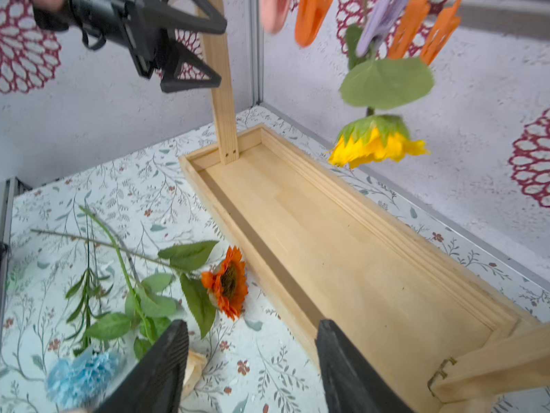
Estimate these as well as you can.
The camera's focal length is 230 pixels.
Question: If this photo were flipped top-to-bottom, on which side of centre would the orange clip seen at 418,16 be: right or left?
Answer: Right

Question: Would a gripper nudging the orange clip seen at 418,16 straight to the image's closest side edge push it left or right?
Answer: Right

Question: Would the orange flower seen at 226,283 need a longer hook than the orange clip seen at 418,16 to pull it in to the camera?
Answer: Yes

